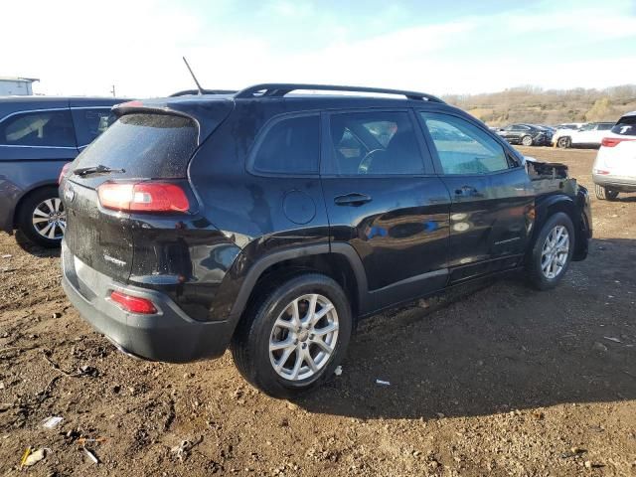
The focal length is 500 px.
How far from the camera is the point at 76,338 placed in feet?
12.1

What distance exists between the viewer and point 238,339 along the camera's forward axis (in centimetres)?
280

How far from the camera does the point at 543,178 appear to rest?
4.59 metres

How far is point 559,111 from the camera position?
64688mm

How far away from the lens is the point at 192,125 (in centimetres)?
267

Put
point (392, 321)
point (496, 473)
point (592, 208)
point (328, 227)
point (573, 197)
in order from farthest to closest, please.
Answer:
point (592, 208) → point (573, 197) → point (392, 321) → point (328, 227) → point (496, 473)

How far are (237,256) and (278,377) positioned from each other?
798 millimetres

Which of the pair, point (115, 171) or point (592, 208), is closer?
point (115, 171)

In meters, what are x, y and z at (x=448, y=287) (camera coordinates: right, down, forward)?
(1.02, 0.38, 3.87)

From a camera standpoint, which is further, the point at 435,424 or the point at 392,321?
the point at 392,321

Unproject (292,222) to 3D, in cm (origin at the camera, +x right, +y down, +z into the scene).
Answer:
(-14, -9, 277)

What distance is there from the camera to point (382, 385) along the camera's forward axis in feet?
10.5

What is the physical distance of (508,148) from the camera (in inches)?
173

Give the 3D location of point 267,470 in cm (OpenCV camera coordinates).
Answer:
(-25, 115, 246)

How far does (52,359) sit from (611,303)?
4658 millimetres

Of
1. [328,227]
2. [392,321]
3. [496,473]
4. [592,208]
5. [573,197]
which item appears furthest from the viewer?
[592,208]

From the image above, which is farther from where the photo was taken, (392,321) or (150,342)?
(392,321)

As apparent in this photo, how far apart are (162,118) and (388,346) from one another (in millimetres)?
2218

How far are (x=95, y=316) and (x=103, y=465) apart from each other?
30.4 inches

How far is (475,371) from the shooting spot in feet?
11.1

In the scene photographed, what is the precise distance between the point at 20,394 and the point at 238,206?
1.83m

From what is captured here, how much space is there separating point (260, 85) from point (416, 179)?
1.26 m

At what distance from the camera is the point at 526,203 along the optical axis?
14.4 feet
